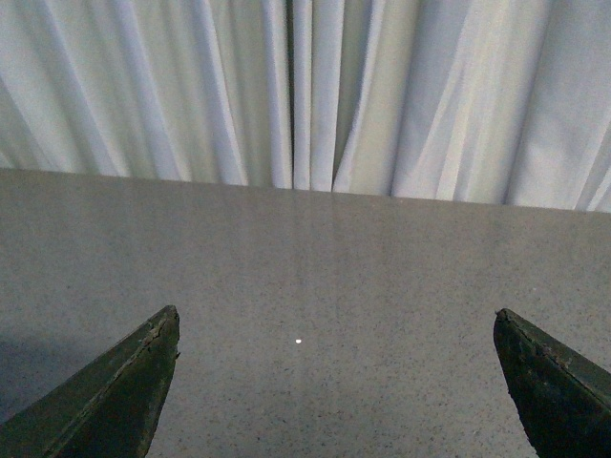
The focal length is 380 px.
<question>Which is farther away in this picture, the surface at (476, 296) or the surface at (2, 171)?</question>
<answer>the surface at (2, 171)</answer>
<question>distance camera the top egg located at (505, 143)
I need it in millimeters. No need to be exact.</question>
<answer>not visible</answer>
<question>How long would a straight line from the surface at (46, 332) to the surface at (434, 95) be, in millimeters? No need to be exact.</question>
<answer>568 mm</answer>
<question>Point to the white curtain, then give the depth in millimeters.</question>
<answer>(305, 86), 579 mm</answer>
